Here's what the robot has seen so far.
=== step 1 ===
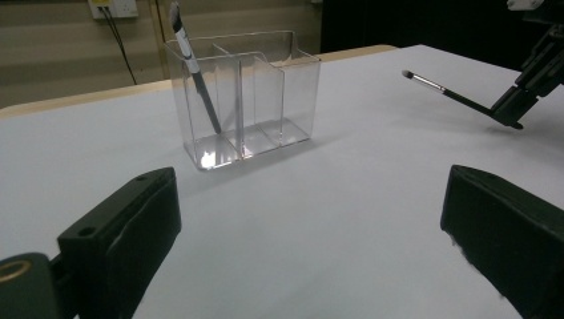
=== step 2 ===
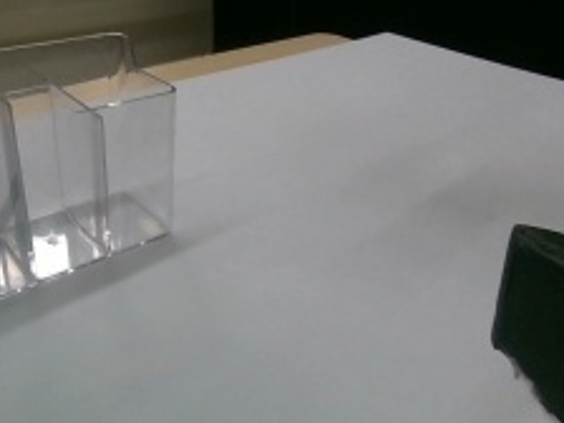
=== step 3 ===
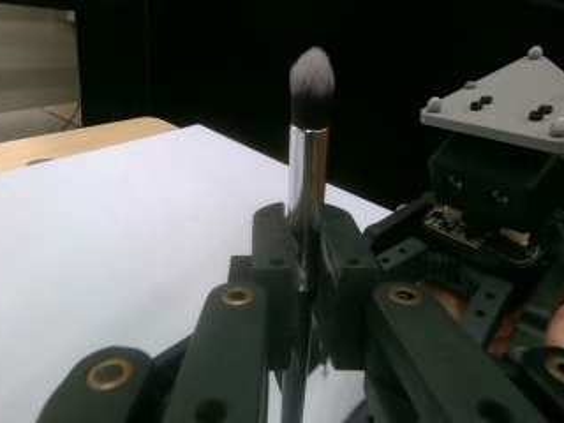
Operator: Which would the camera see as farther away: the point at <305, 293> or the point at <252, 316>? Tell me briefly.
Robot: The point at <305, 293> is more distant.
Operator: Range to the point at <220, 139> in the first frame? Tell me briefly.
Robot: The depth is 0.252 m.
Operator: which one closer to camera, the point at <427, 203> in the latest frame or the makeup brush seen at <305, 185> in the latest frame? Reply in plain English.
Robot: The makeup brush seen at <305, 185> in the latest frame, it seems.
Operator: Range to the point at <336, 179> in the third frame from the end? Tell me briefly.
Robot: About 0.261 m.
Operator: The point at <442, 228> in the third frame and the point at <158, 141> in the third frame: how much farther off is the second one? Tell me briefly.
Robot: 0.346 m more distance.
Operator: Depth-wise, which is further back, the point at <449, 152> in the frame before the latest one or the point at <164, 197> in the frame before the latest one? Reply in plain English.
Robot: the point at <449, 152> in the frame before the latest one
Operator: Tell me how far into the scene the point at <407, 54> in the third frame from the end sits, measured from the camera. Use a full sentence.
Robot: The point at <407, 54> in the third frame from the end sits about 0.610 m away.
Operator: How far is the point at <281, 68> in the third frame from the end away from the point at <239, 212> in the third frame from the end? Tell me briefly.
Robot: They're about 0.125 m apart.
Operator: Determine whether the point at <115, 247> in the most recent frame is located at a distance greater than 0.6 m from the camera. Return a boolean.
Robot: False
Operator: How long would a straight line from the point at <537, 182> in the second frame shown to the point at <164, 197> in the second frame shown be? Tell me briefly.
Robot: Straight line: 0.269 m.
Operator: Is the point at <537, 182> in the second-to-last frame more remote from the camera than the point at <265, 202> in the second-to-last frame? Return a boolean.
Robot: True
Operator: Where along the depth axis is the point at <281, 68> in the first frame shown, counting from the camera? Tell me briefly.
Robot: About 0.246 m from the camera.
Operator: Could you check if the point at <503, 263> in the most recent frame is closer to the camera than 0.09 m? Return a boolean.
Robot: False
